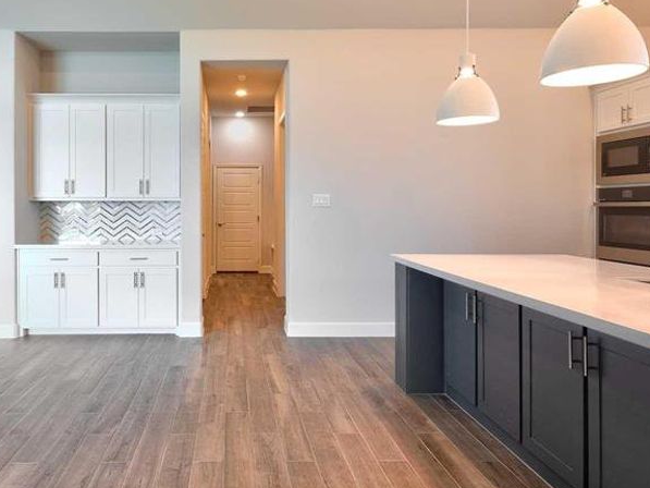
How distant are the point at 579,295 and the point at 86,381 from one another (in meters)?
3.02

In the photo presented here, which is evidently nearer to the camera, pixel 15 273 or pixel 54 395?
pixel 54 395

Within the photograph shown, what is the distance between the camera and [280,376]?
4.16 metres

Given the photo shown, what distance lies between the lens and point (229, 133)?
36.6 ft

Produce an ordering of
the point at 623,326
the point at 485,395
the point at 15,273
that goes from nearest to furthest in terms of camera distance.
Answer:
the point at 623,326 < the point at 485,395 < the point at 15,273

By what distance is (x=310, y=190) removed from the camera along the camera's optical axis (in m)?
5.56

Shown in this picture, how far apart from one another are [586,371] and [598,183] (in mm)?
3898

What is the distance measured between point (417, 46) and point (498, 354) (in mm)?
3548

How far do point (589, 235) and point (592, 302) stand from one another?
4070 millimetres

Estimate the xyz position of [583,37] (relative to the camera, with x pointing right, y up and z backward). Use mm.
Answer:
(891, 725, -2316)

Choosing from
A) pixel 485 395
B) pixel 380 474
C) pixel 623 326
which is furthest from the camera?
pixel 485 395

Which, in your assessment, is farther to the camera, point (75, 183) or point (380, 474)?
point (75, 183)

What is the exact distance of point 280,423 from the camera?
319cm

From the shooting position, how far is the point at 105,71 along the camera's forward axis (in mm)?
5857

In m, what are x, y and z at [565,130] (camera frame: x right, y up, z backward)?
(2.12, 1.01, -5.85)

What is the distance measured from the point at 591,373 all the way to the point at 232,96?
7589mm

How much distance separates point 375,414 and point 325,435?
0.45 m

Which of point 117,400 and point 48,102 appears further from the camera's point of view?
point 48,102

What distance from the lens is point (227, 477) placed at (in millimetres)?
2476

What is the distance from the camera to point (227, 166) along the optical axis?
36.7 feet

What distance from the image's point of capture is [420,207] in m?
5.72

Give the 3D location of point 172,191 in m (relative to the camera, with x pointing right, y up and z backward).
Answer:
(-1.46, 0.51, -5.65)

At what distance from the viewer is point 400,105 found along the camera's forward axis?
5679 mm
